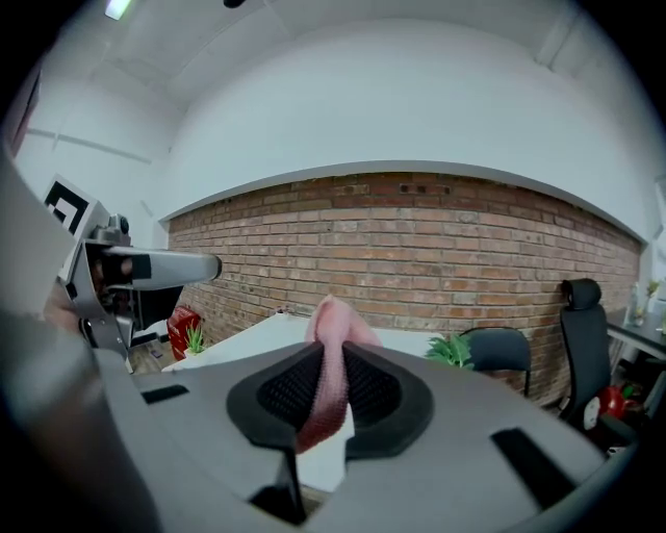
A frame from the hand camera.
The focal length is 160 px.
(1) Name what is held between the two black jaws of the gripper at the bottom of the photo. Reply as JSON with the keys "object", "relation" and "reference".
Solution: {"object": "pink cloth", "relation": "between", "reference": "black gripper jaws"}
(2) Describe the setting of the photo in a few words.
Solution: Indoor room with a brick and white wall
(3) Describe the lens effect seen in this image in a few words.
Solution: Wide fisheye distortion with dark corners
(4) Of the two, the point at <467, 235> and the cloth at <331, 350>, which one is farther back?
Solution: The point at <467, 235>
